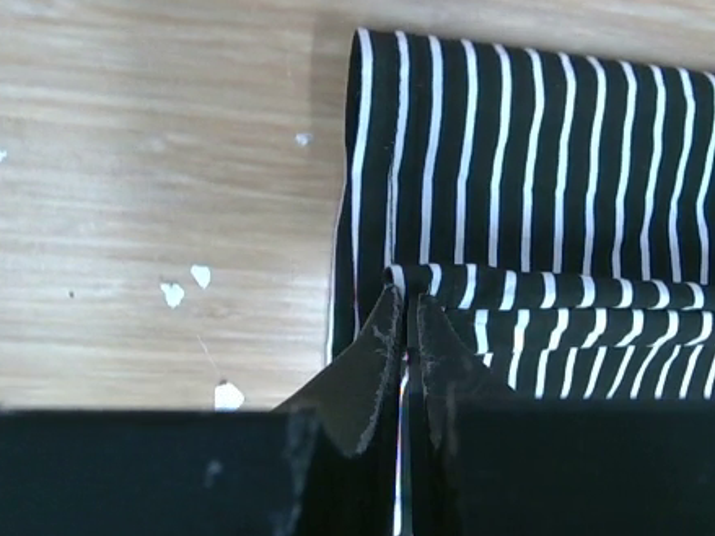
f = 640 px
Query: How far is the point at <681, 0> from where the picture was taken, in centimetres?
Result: It's 17.9 cm away.
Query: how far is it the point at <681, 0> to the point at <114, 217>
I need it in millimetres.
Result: Around 180 mm.
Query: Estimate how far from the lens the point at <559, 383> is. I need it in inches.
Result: About 8.5 in.
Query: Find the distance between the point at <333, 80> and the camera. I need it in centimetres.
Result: Estimated at 18.1 cm.
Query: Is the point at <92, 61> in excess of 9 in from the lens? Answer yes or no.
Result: No
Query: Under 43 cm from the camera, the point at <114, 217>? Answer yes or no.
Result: Yes
